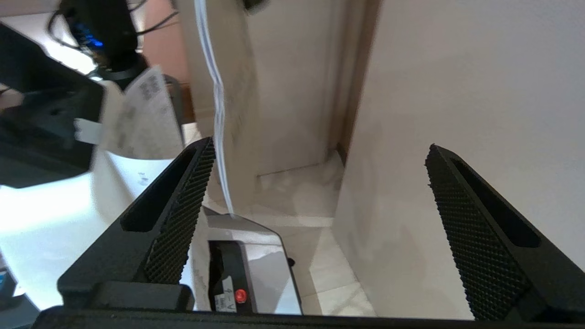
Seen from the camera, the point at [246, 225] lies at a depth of 76.2 centimetres.
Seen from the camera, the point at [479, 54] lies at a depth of 30.6 centimetres.
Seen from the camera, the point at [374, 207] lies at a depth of 64.2 centimetres.
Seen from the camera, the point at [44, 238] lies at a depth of 18.3 centimetres.
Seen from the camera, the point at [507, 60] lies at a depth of 28.0 centimetres.
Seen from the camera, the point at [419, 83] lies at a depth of 40.0 centimetres.
